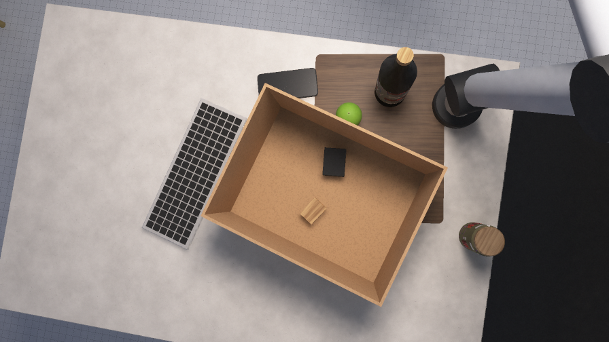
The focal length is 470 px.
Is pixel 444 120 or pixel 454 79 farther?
pixel 444 120

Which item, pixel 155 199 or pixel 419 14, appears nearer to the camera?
pixel 155 199

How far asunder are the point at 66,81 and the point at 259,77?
1.677ft

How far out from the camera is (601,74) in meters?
0.451

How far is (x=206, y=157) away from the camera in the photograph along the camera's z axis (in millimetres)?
1176

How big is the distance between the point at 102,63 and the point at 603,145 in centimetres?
119.9

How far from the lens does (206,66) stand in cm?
120.6

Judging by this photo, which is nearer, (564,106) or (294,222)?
(564,106)

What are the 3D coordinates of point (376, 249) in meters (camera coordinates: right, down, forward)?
(0.172, 0.188, 1.139)

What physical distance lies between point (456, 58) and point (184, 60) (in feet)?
2.222

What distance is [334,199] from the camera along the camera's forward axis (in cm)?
115.4

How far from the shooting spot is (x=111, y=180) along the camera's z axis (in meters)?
1.212

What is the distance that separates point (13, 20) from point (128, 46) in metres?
1.258

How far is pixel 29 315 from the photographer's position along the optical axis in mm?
2023

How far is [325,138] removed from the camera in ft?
3.820

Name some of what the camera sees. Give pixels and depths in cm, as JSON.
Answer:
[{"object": "phone", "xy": [291, 82], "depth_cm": 117.4}, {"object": "block", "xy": [313, 210], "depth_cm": 113.3}, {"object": "bottle", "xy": [395, 78], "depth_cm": 94.1}, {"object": "jar", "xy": [482, 239], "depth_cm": 98.7}]

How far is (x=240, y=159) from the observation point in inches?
40.77

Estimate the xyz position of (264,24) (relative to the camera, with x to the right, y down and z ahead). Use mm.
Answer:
(-167, -617, 2001)
